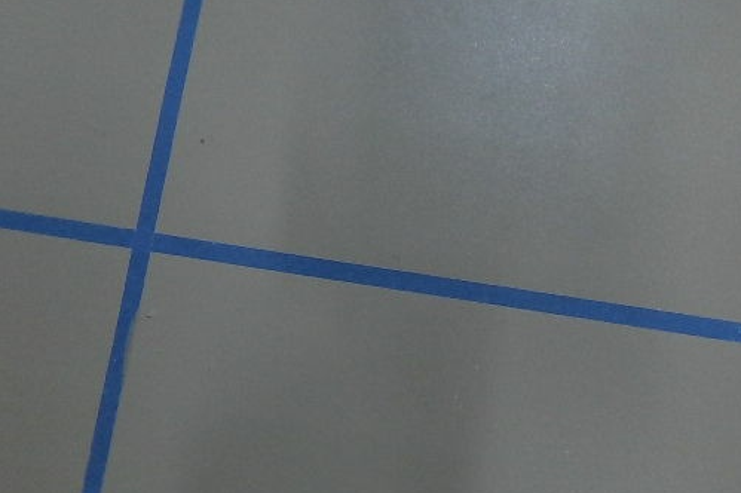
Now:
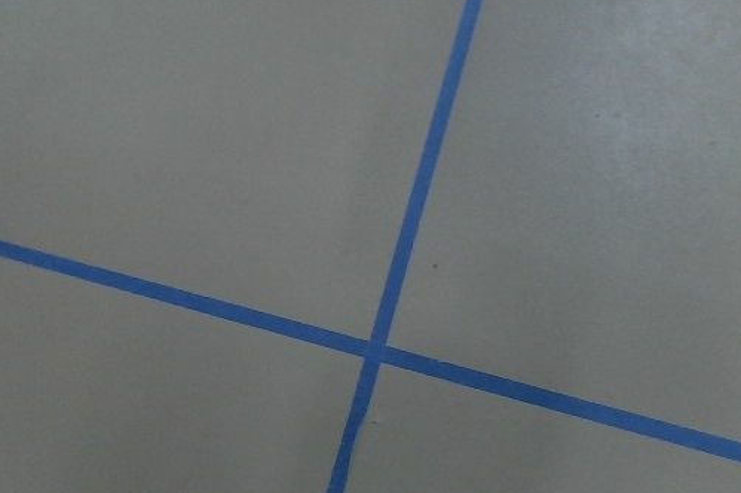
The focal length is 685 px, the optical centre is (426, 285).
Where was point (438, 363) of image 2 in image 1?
[213, 245]
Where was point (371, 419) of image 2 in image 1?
[145, 314]
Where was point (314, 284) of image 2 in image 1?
[68, 174]
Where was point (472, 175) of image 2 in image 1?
[236, 40]
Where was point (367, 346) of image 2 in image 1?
[134, 236]
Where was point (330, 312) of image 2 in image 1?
[89, 203]
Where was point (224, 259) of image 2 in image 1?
out of view
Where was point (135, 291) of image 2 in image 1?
out of view
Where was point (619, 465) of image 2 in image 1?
[412, 332]
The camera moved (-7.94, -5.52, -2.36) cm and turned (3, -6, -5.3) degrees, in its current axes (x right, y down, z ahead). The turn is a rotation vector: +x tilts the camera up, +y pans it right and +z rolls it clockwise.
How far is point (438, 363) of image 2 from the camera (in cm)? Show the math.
In image 1: (213, 245)
Lens distortion: small
With the camera's turn undone = (213, 245) rotated by (-3, 6, 5.3) degrees = (293, 266)
Disparity in x = 293 - 438 = -145 px
Pixels from centre = 293 - 426 = -133 px
Depth = (focal length * move right - pixels from centre * move ahead) / disparity = (685 * (-7.94) - (-133) * (-2.36)) / (-145) = (-5438.9 - 313.88) / (-145) = -5752.78 / (-145) = 39.7 cm
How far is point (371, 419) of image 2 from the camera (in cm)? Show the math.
In image 1: (145, 314)
Lens distortion: small
With the camera's turn undone = (145, 314) rotated by (-3, 6, 5.3) degrees = (222, 326)
Disparity in x = 222 - 371 = -149 px
Pixels from centre = 222 - 426 = -204 px
Depth = (focal length * move right - pixels from centre * move ahead) / disparity = (685 * (-7.94) - (-204) * (-2.36)) / (-149) = (-5438.9 - 481.44) / (-149) = -5920.34 / (-149) = 39.7 cm
